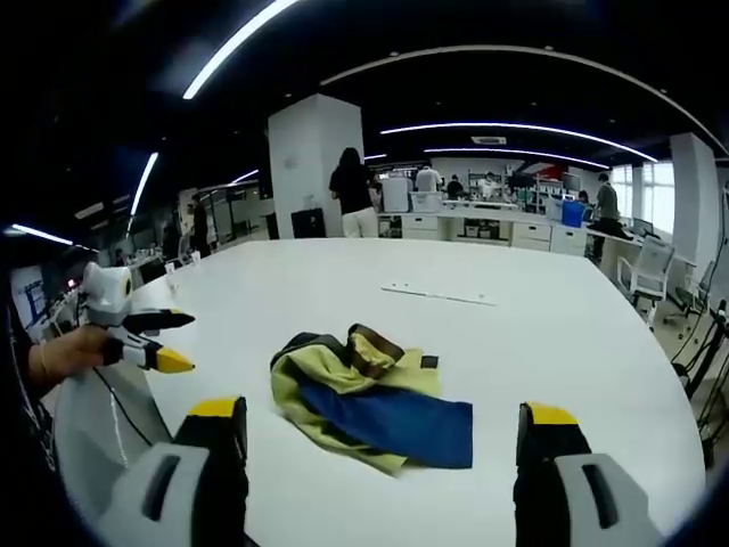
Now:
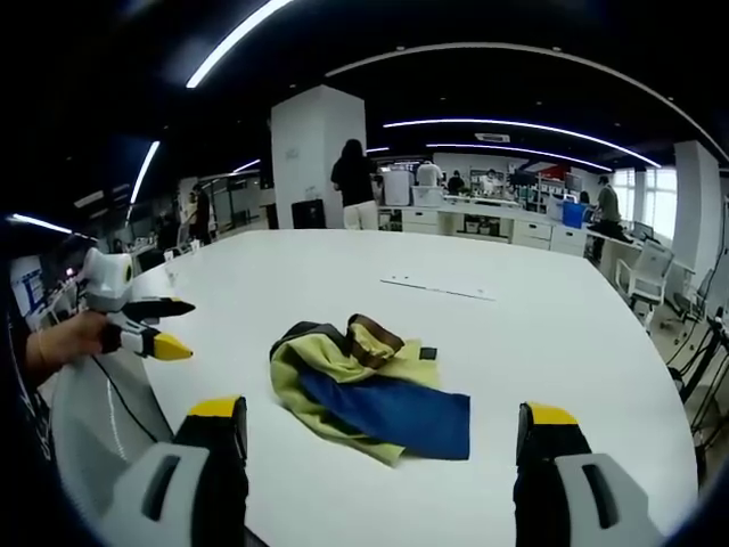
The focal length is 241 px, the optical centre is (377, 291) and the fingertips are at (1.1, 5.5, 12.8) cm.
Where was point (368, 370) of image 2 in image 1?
[369, 381]
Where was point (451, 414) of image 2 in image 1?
[454, 422]
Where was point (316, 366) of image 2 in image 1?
[316, 377]
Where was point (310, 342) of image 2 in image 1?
[310, 353]
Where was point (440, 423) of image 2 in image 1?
[442, 432]
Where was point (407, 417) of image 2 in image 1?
[408, 427]
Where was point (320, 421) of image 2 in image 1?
[321, 432]
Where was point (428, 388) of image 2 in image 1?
[430, 396]
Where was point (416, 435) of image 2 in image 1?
[418, 445]
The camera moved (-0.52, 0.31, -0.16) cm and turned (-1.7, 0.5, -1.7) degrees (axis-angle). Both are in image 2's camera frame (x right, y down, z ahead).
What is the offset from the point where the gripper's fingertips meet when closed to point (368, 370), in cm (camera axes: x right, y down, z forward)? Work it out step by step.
Same point in image 1: (369, 381)
Lens distortion: small
Without the rotation = (369, 381) rotated by (1.7, -0.5, 1.7) degrees = (364, 373)
Shift in x = 364 − 368 = -4 px, too small to triangulate
Estimated depth ≈ 29.6 cm
Right of the camera ≈ -1.2 cm
Down from the camera ≈ 10.2 cm
From the fingertips = (right, down, depth) − fingertips = (-1.2, 10.2, 29.6) − (1.1, 5.5, 12.8) = (-2.3, 4.7, 16.8) cm
Between the fingers? no
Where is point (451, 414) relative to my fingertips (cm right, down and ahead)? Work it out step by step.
Same point in image 1: (454, 422)
Lens distortion: too large to triangulate
Estimated depth ≈ 24.6 cm
Right of the camera ≈ 8.7 cm
Down from the camera ≈ 14.4 cm
From the fingertips = (right, down, depth) − fingertips = (8.7, 14.4, 24.6) − (1.1, 5.5, 12.8) = (7.6, 8.9, 11.8) cm
Between the fingers? no
